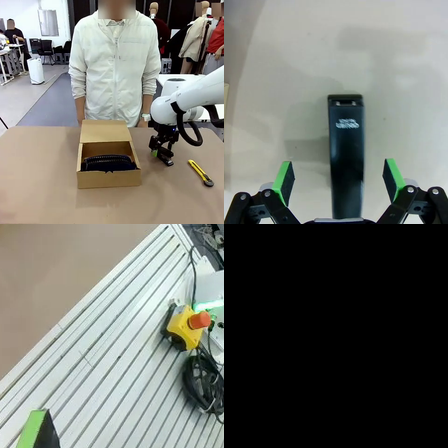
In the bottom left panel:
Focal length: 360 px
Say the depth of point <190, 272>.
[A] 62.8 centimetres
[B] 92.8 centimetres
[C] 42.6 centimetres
[B]
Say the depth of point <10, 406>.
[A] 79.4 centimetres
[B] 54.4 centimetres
[B]
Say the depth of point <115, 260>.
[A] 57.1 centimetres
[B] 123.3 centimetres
[A]
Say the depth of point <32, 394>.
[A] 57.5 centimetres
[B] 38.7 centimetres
[A]
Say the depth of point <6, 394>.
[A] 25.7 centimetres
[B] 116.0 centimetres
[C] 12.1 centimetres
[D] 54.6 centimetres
[D]
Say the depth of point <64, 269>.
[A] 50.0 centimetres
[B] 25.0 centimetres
[A]
